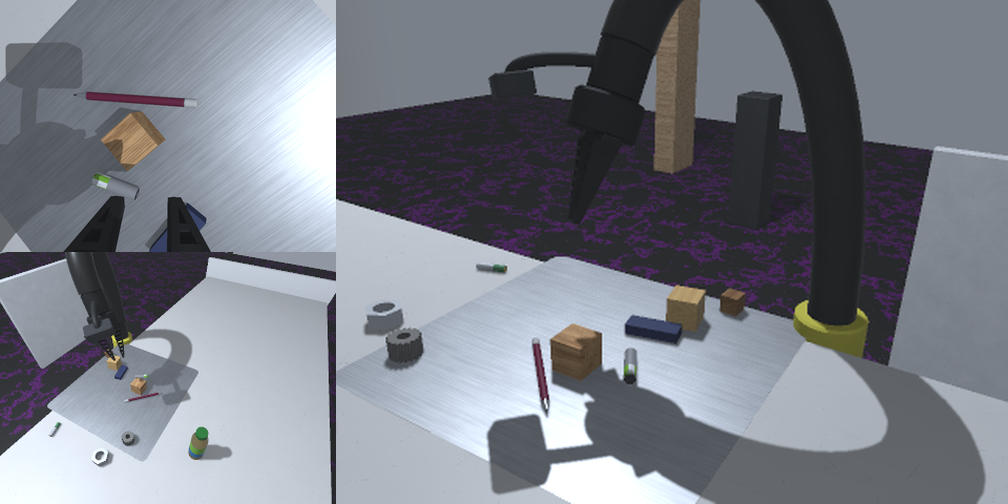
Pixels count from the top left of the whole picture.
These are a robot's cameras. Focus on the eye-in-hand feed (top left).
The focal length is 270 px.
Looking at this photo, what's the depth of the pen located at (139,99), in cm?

27.5 cm

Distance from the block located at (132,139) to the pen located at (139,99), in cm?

4.8 cm

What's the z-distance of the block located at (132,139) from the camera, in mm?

249 mm

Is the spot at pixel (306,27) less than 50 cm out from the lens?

yep

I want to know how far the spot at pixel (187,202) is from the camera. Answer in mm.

285 mm

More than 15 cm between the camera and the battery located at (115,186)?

yep

